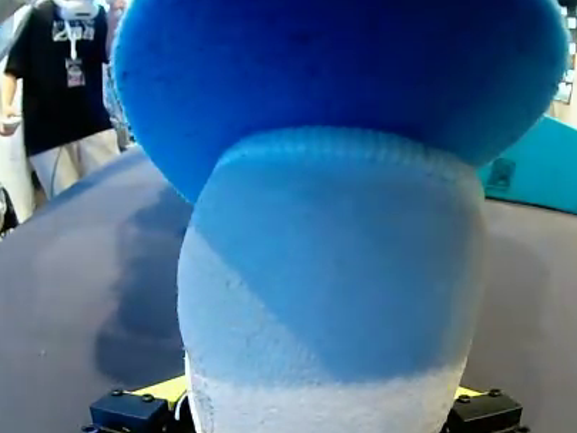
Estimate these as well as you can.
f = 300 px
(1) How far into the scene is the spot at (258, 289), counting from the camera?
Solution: 5.0 cm
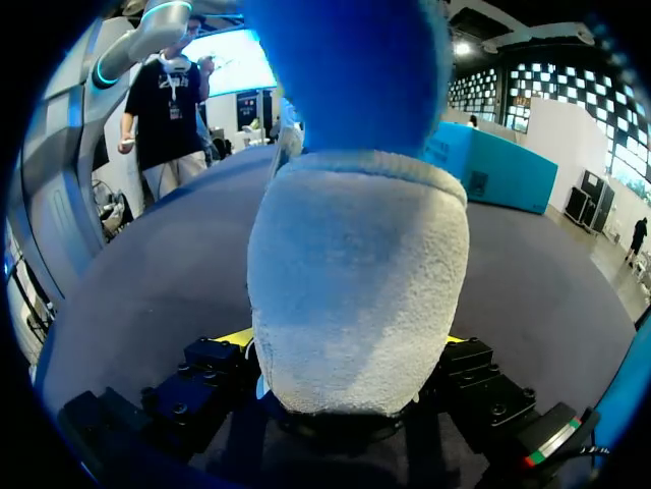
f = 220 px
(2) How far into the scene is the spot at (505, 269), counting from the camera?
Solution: 19.4 cm
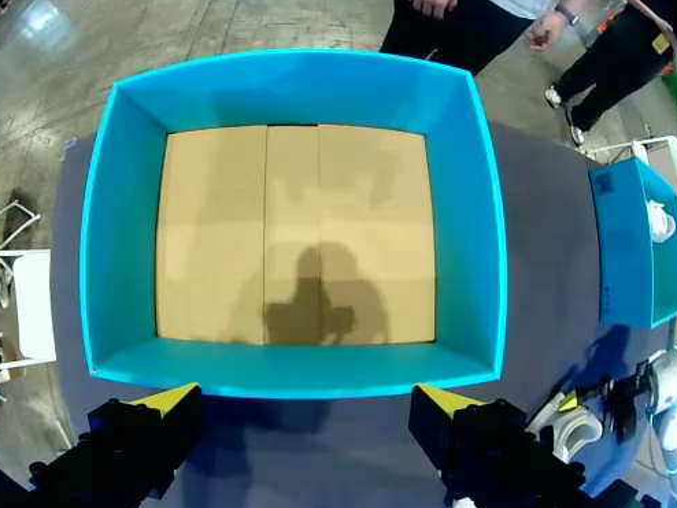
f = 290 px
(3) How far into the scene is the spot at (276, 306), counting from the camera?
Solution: 32.8 cm
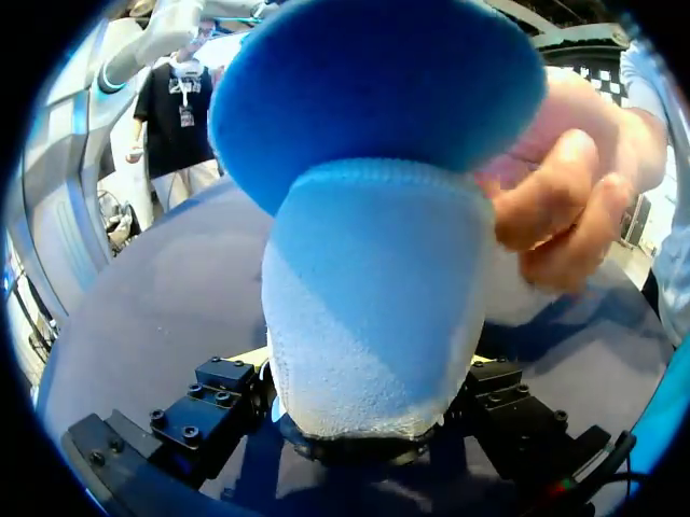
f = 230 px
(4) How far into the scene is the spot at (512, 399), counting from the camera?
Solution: 5.4 cm
